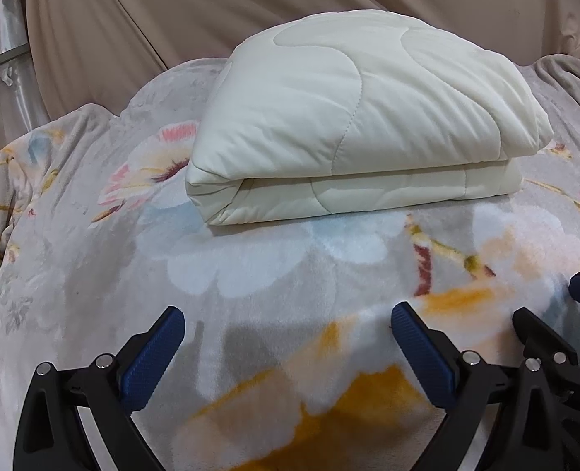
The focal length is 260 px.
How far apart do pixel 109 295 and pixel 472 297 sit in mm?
245

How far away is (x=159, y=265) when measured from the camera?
0.17m

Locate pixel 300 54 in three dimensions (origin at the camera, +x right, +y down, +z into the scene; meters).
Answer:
(0.007, -0.114, 0.132)

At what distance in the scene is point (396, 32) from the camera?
0.407 ft

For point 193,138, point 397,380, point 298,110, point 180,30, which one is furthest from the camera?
point 180,30

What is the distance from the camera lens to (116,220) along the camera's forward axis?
0.736ft

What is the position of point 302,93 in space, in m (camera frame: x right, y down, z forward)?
(0.007, -0.075, 0.121)

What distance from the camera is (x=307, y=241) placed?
0.16 m

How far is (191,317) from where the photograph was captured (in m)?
0.14

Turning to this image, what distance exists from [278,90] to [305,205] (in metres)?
0.07

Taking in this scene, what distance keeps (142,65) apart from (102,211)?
1.385 ft

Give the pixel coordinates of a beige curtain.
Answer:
(204, 8)

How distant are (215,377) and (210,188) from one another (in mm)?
106

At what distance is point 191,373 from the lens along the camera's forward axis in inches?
4.49

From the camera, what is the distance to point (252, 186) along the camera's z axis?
0.15 meters

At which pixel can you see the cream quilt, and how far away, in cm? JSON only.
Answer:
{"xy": [353, 116], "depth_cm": 11.7}

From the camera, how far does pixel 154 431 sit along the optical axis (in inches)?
3.55

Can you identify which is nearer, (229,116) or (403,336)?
(403,336)

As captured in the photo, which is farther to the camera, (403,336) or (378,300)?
(378,300)
